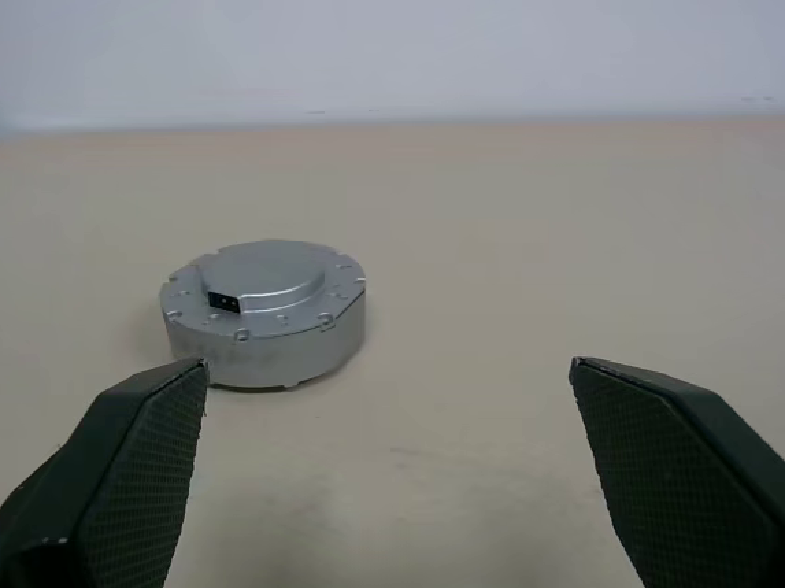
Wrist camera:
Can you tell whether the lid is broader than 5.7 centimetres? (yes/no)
yes

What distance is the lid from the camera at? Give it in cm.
22 centimetres

